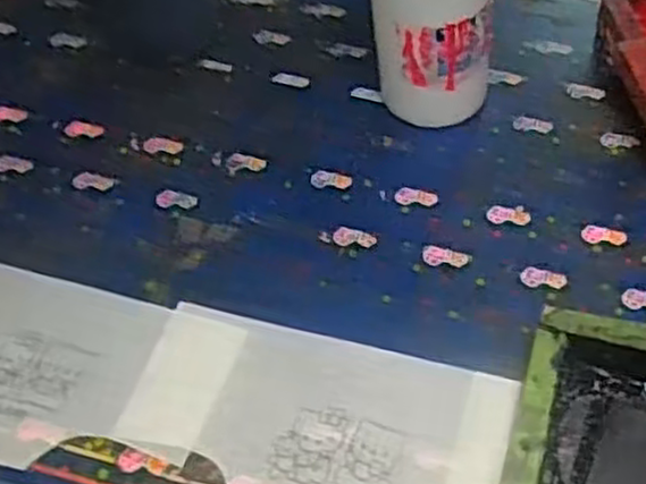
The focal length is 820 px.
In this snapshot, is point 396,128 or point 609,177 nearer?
point 609,177

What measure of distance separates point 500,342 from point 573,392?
0.064 m

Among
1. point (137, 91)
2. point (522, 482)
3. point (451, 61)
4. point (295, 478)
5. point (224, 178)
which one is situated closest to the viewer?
point (522, 482)

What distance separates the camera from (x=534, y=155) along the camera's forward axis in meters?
0.679

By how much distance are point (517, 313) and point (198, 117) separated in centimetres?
34.1

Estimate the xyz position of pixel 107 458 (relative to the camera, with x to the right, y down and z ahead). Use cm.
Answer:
(-14.0, 14.3, 58.4)

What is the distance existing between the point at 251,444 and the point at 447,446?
13.0 centimetres

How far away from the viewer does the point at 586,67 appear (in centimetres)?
73.6

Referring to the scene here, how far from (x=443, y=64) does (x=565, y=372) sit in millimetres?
257

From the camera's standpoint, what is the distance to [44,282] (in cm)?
67.4

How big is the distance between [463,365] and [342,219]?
161 millimetres

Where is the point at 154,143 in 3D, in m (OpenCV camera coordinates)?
(-0.144, -0.087, 0.745)

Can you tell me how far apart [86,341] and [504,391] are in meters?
0.305

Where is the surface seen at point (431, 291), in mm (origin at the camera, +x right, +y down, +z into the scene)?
(83, 38, 619)

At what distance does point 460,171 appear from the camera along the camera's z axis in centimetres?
68.0

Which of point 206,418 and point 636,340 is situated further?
point 206,418

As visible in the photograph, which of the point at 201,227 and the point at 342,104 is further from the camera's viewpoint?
the point at 342,104

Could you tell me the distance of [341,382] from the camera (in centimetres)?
58.3

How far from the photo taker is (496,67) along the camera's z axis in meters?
0.740

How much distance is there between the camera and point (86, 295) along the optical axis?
0.659 metres

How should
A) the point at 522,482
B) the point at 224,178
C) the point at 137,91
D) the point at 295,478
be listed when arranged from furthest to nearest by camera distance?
the point at 137,91 > the point at 224,178 > the point at 295,478 > the point at 522,482

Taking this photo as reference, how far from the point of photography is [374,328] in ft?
1.998

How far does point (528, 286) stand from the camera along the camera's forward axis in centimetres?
60.5
